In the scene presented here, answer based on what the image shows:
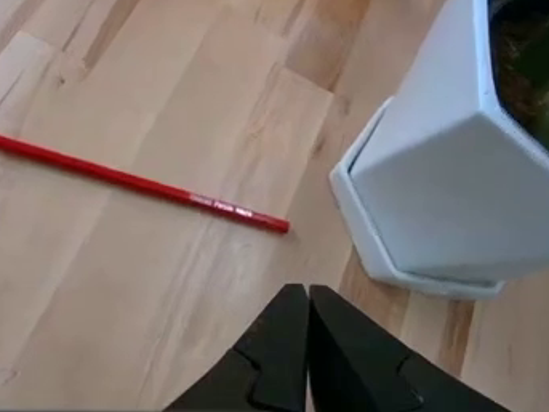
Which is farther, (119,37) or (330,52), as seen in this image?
(330,52)

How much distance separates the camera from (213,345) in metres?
0.26

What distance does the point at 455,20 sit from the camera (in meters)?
0.22

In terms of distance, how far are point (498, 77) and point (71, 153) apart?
0.21 metres

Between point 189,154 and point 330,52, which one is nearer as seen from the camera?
point 189,154

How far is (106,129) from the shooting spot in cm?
28.0

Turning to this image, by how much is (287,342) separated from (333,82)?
11.44 inches

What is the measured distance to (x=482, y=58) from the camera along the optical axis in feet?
0.63

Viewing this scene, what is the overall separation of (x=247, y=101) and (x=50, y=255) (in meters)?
0.14

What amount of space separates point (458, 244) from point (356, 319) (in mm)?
170

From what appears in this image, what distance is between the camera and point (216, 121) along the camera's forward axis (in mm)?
305

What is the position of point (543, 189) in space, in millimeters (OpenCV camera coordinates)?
(98, -6, 189)

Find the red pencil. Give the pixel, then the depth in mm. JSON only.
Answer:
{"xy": [124, 181], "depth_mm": 270}

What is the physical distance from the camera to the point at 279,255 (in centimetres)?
28.8

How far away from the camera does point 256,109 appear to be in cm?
31.8

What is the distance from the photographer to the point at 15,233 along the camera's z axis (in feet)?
0.80

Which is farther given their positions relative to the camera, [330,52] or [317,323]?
[330,52]

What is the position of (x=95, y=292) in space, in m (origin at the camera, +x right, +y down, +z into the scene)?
(-0.086, 0.042, 0.248)
